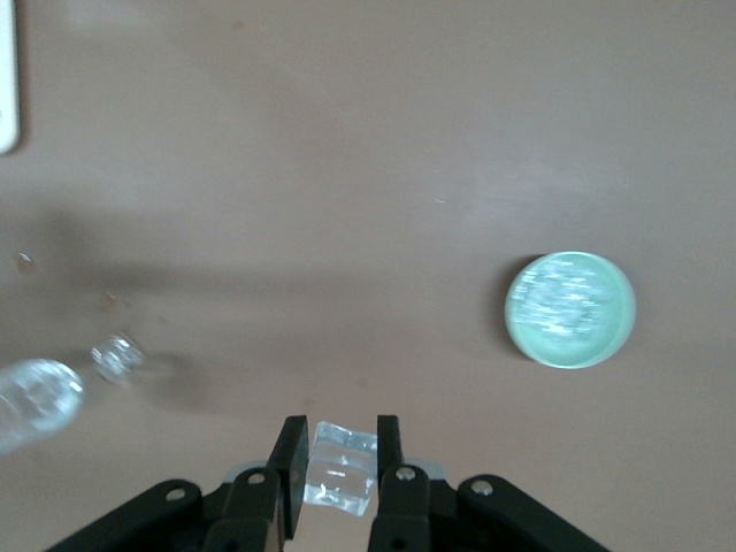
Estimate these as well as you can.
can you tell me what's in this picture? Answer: a black gripper holds a clear block over a plain greyish-beige surface, with a round pale green object on the right, some clear shiny objects on the left and the edge of something white in the top left corner.
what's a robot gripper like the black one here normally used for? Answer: grabbing and moving things
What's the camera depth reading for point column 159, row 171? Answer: ~57cm
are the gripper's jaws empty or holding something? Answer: they're holding a clear, chunky block between them.
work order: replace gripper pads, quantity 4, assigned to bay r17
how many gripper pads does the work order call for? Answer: it calls for 4 gripper pads.
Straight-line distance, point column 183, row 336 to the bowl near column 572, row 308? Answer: ~50cm
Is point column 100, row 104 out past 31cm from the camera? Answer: yes
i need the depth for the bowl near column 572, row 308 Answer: ~53cm
